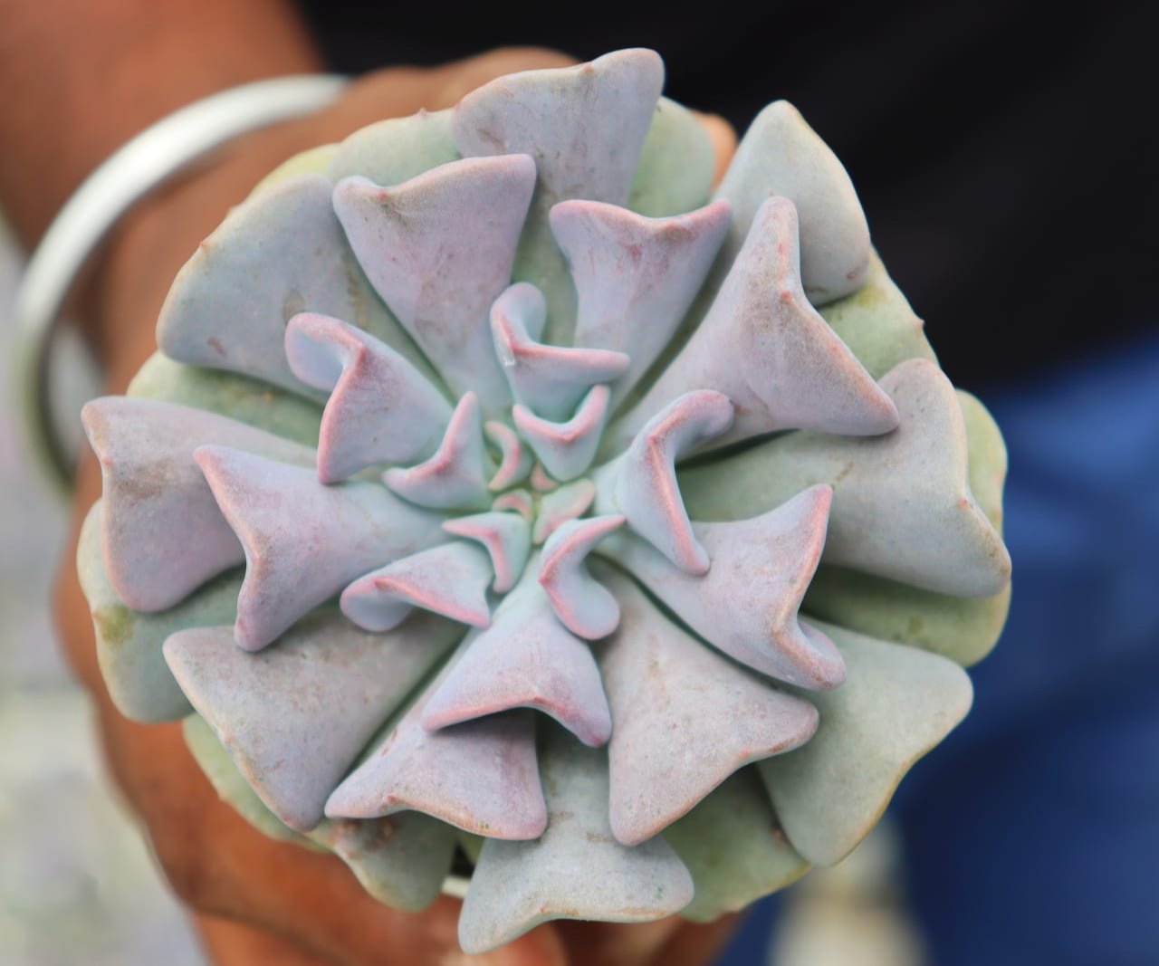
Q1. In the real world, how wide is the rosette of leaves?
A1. Measured across, the rosette of leaves comes to 10 cm.

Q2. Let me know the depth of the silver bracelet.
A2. The silver bracelet has a depth from the camera of 25 cm.

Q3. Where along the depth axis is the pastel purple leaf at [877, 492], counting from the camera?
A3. The pastel purple leaf at [877, 492] lies at roughly 19 cm from the camera.

